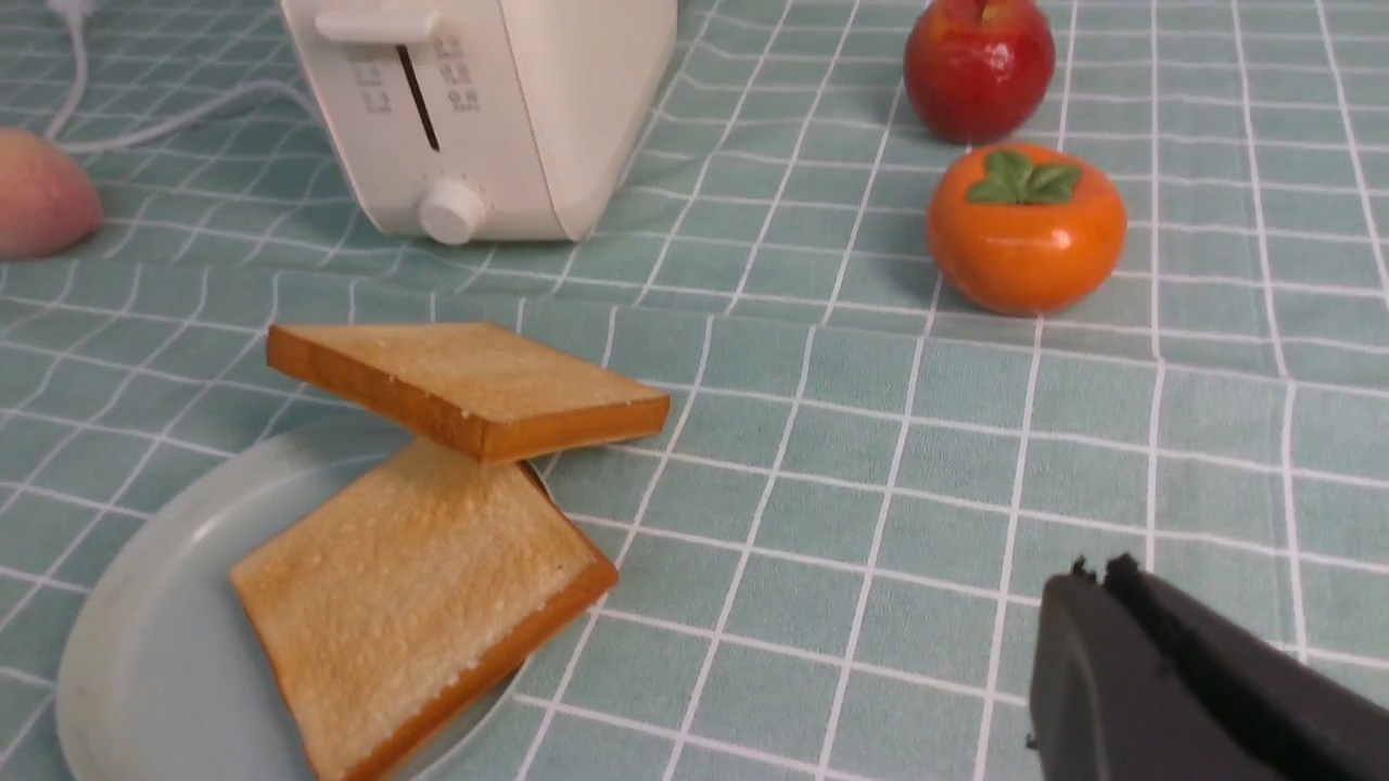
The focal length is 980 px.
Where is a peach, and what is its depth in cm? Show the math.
Location: (50, 204)
Opposite edges: (51, 144), (51, 254)
Size in pixels = 254 - 144 = 110 px
True size ~ 6.3 cm
Distance = focal length * true size / size in pixels = 980 * 6.3 / 110 = 56.1 cm
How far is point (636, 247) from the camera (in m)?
0.521
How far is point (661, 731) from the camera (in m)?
0.331
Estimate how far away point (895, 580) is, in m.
0.360
